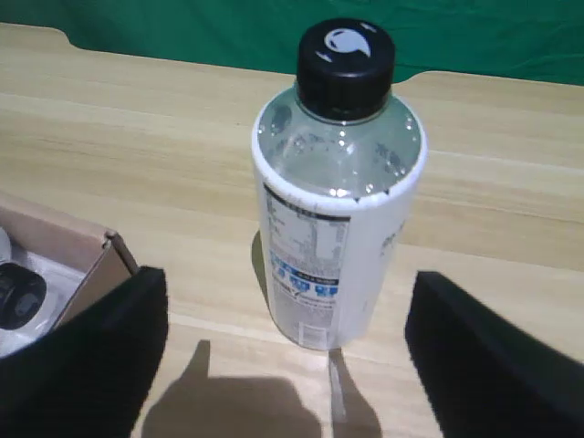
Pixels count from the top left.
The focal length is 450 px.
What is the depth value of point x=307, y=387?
10.0 in
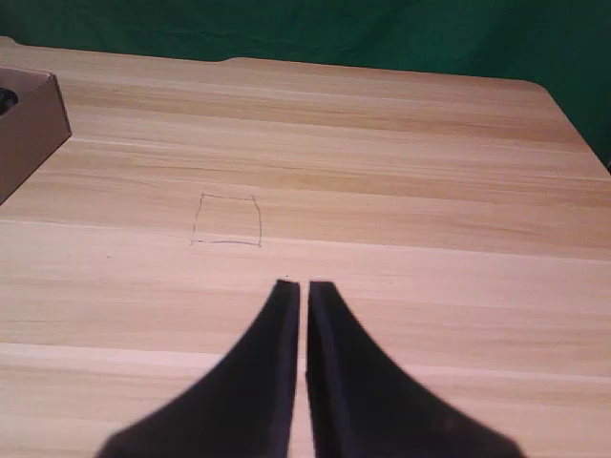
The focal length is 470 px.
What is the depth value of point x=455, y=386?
14.7 in
